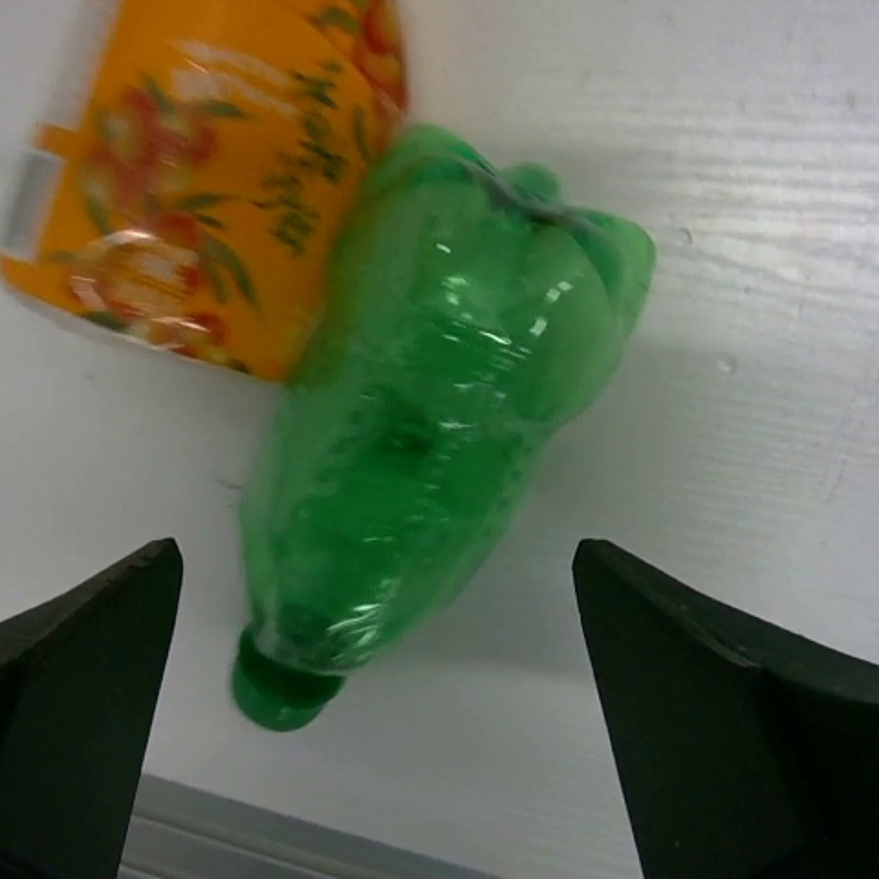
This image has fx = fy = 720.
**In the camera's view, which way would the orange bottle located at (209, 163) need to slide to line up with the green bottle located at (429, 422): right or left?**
right

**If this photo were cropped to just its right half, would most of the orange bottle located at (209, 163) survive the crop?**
no

